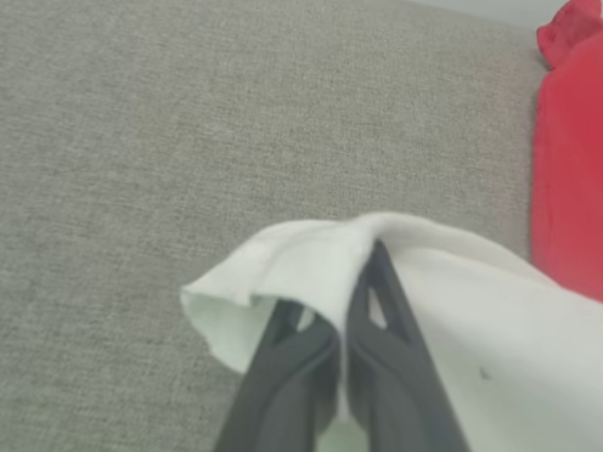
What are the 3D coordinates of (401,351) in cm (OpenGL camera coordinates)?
(1.3, -1.6, -7.7)

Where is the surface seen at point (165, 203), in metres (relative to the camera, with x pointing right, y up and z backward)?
(-0.044, 0.008, -0.198)

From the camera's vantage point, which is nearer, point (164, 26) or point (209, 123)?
point (209, 123)

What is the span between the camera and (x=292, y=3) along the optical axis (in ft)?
1.08

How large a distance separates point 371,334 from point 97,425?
0.09 metres

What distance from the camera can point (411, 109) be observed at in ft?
0.85

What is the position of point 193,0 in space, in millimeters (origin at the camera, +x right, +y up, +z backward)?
(-55, 116, -309)

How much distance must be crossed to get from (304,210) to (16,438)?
10.5cm

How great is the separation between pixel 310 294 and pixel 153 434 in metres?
0.08

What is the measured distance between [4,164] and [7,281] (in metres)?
0.05

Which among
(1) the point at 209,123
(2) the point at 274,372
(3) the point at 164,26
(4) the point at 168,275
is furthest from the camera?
(3) the point at 164,26

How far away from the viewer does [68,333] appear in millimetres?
163

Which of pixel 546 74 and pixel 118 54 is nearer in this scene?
pixel 118 54

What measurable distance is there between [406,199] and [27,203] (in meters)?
0.12

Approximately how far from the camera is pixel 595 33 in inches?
12.46

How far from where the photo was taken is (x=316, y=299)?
85mm

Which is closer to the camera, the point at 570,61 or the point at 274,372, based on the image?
the point at 274,372

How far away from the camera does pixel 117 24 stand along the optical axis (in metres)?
0.28

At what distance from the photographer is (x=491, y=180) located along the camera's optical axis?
0.23 meters

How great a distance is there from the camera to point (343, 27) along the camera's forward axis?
0.32 metres

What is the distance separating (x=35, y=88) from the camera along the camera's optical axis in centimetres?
23.1

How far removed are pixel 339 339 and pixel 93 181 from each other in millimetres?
144

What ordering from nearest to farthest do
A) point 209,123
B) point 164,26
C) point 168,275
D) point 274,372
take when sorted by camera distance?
1. point 274,372
2. point 168,275
3. point 209,123
4. point 164,26
